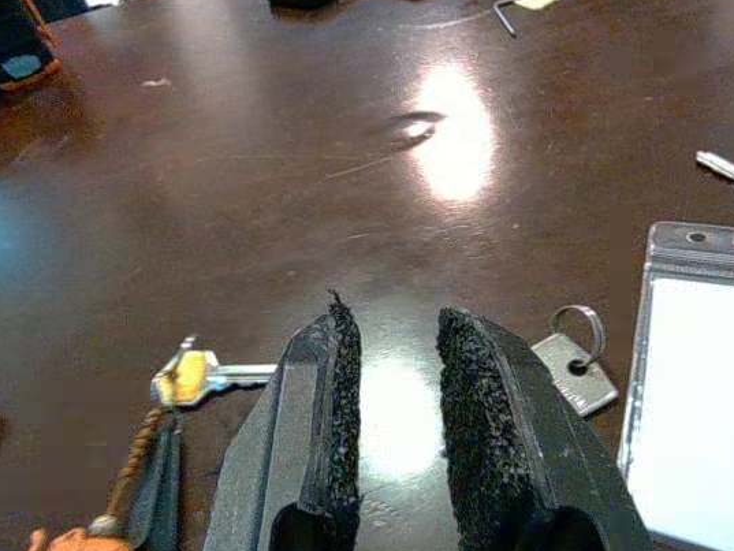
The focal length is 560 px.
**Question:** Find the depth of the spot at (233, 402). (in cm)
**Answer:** 19.3 cm, roughly.

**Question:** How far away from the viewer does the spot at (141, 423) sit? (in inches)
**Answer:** Close to 7.5 in.

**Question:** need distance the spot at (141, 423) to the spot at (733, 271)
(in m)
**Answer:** Straight line: 0.206 m.

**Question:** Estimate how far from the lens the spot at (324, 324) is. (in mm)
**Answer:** 100 mm, roughly.

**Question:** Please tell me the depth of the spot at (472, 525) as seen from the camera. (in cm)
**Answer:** Estimated at 8.1 cm.

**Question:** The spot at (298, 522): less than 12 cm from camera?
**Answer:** yes

